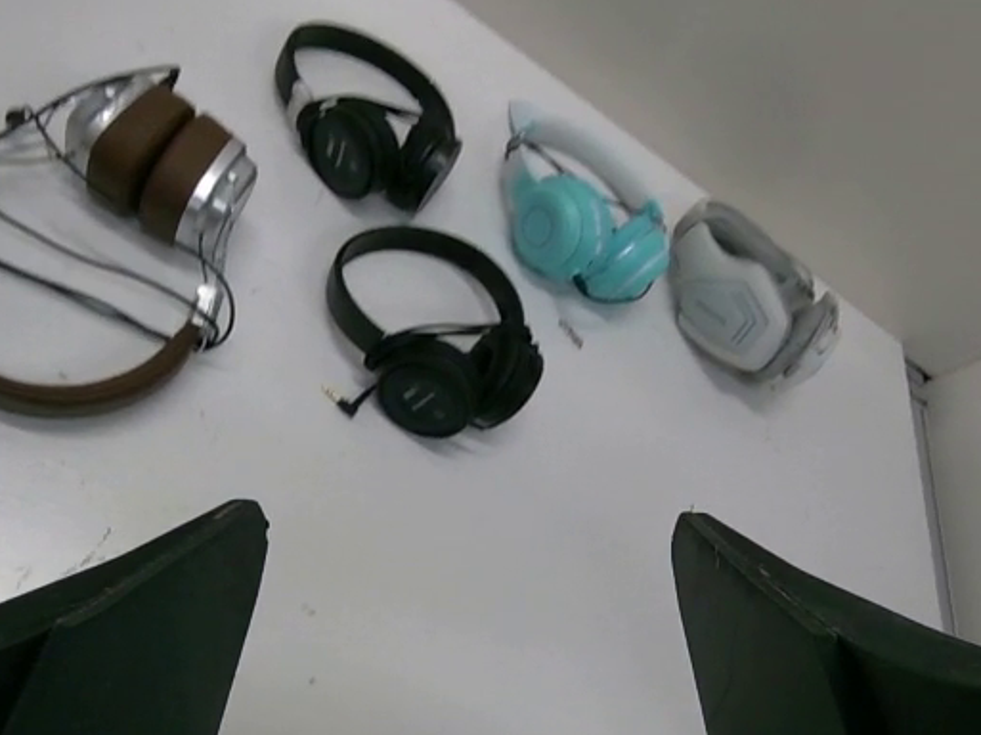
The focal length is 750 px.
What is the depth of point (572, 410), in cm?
62.5
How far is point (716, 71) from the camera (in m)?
0.753
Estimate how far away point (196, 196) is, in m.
0.424
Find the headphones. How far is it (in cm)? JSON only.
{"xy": [348, 140], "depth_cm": 52.7}
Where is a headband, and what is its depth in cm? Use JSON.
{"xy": [425, 242], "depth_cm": 57.8}
